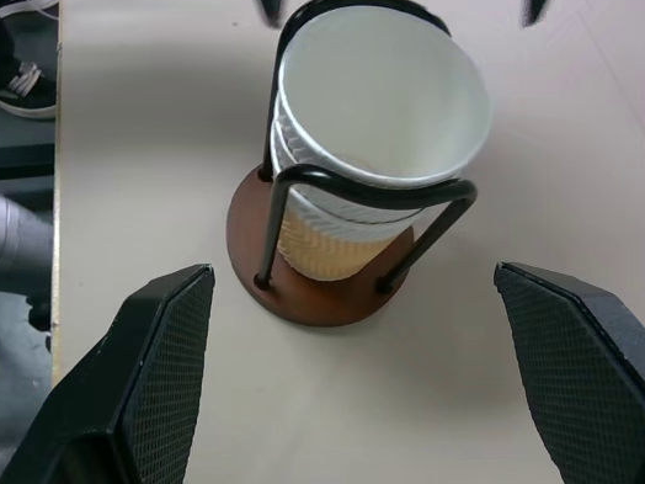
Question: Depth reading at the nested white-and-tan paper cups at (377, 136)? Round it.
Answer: 8 inches.

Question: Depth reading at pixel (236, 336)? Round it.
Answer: 10 inches.

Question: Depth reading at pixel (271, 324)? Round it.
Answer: 10 inches.

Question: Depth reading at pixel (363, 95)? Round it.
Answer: 8 inches.

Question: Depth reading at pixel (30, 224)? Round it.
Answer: 19 inches.

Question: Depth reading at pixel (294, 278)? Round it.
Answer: 10 inches.

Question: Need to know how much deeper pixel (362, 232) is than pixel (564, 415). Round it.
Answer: 4 inches.

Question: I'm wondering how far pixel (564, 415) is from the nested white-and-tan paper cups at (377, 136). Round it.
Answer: 6 inches.

